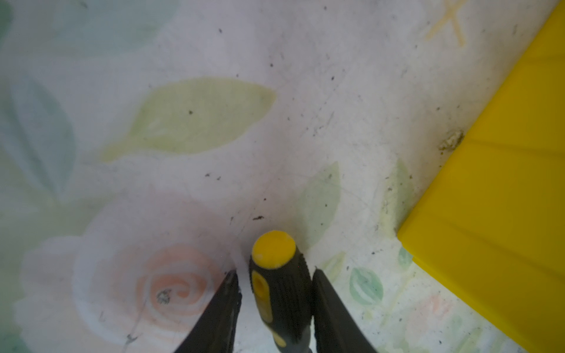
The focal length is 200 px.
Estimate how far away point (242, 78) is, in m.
0.077
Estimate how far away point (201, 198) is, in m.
0.084
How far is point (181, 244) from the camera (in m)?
0.086
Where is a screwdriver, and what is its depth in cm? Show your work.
Position in the image: (279, 275)
Endpoints: (256, 302), (311, 285)
Apparent size = √((311 - 256)² + (302 - 285)²) = 58 px
Physical size ≈ 2.4 cm
Distance from the camera = focal length · physical size / apparent size = 200 · 2.4 / 58 = 8.3 cm
